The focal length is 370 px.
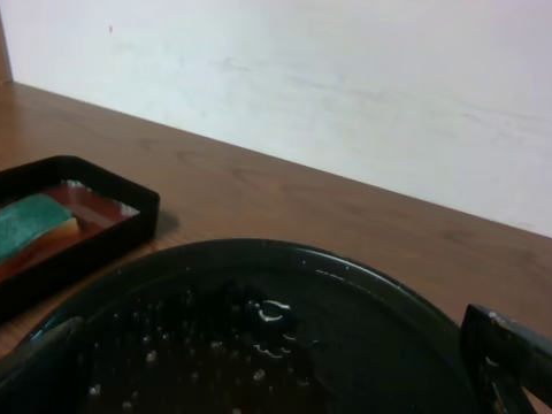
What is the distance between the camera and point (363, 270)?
376mm

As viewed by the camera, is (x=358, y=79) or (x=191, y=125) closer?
(x=358, y=79)

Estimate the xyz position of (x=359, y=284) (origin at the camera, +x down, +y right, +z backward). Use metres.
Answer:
(0.077, 0.082, -0.371)

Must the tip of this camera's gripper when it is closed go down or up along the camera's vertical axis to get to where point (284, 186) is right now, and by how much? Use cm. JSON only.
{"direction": "up", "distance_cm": 6.5}

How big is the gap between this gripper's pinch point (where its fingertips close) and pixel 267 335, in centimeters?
22.8

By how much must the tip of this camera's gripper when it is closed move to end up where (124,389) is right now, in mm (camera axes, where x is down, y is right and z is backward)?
(91, -101, -158)

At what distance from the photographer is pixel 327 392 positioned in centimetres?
27.4

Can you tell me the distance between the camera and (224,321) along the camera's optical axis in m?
0.318

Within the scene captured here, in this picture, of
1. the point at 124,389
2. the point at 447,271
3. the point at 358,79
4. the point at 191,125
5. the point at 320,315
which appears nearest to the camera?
the point at 124,389

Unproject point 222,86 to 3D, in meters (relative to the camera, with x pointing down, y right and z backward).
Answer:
(-0.211, -0.094, -0.652)

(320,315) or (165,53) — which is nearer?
(320,315)

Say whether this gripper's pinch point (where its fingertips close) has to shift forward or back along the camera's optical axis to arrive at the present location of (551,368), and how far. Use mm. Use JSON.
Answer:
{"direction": "back", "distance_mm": 30}

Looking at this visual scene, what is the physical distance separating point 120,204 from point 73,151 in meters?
0.207

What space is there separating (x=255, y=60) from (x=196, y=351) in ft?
1.562

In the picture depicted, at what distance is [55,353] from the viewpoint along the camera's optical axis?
0.081m

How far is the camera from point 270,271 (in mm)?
379

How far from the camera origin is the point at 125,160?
1.897ft

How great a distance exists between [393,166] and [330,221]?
0.162 metres

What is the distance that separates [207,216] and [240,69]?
11.40 inches

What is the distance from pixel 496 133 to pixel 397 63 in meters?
0.166

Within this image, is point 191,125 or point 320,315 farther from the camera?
point 191,125

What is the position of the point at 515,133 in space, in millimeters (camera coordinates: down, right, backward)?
(-98, 323, -507)

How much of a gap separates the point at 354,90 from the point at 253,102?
17.5 cm

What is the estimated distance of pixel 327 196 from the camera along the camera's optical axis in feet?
1.844

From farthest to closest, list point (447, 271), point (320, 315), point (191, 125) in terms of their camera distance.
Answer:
point (191, 125), point (447, 271), point (320, 315)

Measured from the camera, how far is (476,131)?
0.522m

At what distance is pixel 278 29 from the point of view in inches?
22.52
